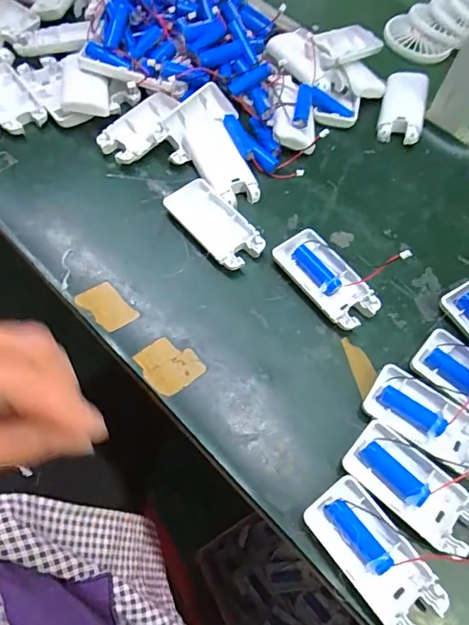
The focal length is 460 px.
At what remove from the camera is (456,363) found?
0.358 meters

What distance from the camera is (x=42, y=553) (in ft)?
1.287

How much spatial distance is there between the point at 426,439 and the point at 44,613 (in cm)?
33.4

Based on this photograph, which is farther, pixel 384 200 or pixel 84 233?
pixel 384 200

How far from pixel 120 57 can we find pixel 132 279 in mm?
232

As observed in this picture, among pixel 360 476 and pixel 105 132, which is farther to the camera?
pixel 105 132

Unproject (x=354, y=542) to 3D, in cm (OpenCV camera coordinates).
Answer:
(7.8, 14.9, 29.9)

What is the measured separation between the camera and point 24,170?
1.421 feet

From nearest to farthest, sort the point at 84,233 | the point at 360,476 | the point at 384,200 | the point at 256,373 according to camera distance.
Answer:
the point at 360,476 → the point at 256,373 → the point at 84,233 → the point at 384,200

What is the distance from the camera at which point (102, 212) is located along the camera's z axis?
41.4cm

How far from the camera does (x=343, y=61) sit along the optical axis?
47.1 centimetres

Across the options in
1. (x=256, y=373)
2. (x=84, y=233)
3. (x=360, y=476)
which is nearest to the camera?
(x=360, y=476)

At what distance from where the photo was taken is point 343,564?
0.291 meters

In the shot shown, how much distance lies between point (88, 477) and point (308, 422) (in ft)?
0.823

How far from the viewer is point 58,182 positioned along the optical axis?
1.407 ft

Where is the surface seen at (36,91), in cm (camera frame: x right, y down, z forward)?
(-20.0, -22.4, 46.7)

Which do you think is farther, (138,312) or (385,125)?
(385,125)

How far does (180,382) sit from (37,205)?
21.2 centimetres

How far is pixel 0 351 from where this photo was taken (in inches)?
8.21

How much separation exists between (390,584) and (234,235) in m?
0.281

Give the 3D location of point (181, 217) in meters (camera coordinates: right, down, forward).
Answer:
(-0.047, -0.083, 0.404)

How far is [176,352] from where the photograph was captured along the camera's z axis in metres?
0.361

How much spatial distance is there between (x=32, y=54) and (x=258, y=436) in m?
0.447
